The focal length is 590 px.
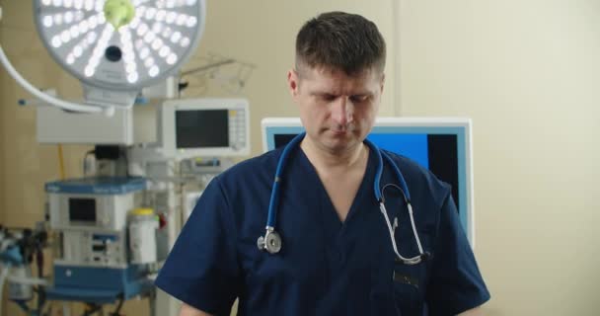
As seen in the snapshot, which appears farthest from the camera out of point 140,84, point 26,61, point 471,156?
point 26,61

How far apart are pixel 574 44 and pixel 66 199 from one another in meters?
2.42

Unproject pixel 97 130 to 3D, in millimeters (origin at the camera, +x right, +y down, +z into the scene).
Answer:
(-834, -112, 2428)

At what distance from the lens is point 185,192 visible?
280cm

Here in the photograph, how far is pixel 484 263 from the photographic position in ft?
9.73

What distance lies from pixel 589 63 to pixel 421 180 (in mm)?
2071

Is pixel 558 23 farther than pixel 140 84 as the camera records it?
Yes

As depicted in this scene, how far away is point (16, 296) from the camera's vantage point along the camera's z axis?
8.29ft

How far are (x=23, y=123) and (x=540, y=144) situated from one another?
2.82 m

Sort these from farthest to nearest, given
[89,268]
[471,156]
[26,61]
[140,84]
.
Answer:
[26,61] → [89,268] → [471,156] → [140,84]

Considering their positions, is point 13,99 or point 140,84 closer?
point 140,84

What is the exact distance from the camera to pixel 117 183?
242 cm

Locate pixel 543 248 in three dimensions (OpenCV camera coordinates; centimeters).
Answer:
(120, 44, 291)

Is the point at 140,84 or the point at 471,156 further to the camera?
the point at 471,156

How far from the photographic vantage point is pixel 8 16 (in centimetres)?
339

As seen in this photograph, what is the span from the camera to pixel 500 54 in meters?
2.91

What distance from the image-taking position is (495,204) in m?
2.94

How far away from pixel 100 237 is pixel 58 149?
3.79ft

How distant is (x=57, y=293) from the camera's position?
2389 mm

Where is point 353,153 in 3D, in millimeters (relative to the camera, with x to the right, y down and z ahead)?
(103, -8, 1126)

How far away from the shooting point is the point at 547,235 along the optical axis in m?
2.90

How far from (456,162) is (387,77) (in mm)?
1655

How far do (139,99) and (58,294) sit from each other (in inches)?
33.6
